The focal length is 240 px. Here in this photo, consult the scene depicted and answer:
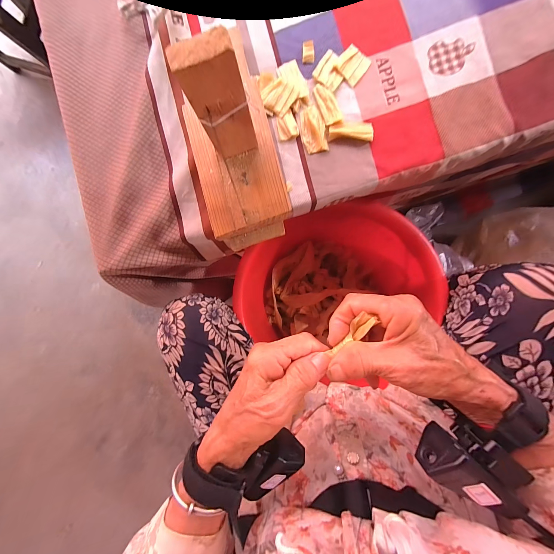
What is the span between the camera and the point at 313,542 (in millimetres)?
179

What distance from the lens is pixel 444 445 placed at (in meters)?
0.17

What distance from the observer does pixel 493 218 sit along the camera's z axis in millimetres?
520

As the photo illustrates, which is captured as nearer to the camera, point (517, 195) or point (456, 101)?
point (456, 101)

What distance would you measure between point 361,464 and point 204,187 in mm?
326

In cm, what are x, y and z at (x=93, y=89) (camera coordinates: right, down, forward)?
(-23.5, -23.9, 31.1)

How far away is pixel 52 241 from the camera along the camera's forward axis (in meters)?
0.76

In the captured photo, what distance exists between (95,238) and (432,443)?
38.5 centimetres

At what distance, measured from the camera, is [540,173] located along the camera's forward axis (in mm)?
593

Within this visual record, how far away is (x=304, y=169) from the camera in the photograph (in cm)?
29.7

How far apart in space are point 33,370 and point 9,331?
137 millimetres

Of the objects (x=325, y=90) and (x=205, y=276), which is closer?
(x=325, y=90)

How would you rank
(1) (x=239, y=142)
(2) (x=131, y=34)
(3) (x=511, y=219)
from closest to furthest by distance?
(1) (x=239, y=142), (2) (x=131, y=34), (3) (x=511, y=219)

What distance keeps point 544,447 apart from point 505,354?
0.11 metres

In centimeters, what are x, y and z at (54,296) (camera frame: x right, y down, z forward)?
(-68.1, 6.0, 74.6)

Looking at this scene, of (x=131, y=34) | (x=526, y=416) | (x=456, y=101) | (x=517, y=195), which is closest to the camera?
(x=526, y=416)

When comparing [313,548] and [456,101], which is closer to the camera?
[313,548]

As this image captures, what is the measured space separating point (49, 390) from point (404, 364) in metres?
1.02

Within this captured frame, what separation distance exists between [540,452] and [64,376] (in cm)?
101.5

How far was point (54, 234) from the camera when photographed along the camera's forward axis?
2.510ft

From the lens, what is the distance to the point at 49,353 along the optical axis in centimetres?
72.7

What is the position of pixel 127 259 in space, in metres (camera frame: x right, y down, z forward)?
(-0.179, -0.021, 0.292)

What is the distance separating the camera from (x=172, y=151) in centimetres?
31.5
